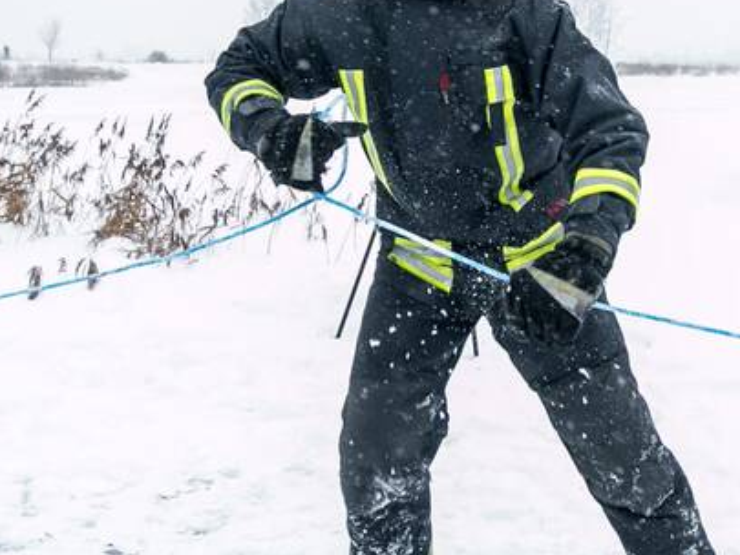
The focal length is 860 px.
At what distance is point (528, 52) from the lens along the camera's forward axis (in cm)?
219

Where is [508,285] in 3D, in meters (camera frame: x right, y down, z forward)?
(0.34, 0.02, 2.07)

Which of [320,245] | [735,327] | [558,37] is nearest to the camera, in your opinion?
[558,37]

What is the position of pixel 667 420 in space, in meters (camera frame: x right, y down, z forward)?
(1.33, 0.63, 3.70)

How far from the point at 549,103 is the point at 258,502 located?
1.93 metres

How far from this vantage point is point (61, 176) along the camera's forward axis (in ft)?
27.0

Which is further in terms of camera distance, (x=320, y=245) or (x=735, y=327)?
(x=320, y=245)

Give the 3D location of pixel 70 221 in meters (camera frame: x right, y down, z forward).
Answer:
(-2.24, -0.45, 7.05)

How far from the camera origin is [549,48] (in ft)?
7.17

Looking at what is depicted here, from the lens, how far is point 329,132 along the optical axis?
2.40 metres

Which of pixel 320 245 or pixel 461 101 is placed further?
pixel 320 245

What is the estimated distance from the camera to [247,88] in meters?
2.50

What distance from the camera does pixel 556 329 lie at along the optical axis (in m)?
1.98

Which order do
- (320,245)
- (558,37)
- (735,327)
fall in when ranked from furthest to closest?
1. (320,245)
2. (735,327)
3. (558,37)

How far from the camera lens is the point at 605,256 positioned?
194 cm

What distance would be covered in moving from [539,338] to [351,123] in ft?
2.63

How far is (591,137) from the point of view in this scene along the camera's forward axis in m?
2.07

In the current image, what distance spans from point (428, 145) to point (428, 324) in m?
0.49

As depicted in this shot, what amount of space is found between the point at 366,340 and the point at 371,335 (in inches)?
0.9

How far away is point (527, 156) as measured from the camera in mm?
2274

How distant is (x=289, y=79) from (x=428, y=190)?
597mm

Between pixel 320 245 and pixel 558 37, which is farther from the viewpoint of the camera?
pixel 320 245

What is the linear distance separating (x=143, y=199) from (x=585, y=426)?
17.0 ft
